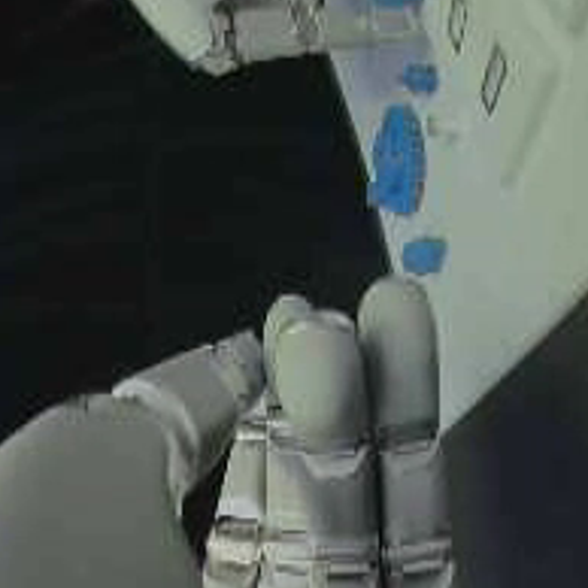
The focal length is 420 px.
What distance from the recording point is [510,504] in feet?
0.64

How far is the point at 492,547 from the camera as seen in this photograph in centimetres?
20.8

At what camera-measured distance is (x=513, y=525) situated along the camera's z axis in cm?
19.1

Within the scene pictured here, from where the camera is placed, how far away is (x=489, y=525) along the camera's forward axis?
21.4cm

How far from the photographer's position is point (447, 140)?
0.24m

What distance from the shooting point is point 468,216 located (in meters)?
0.23

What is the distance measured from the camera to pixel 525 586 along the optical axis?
17.5 centimetres
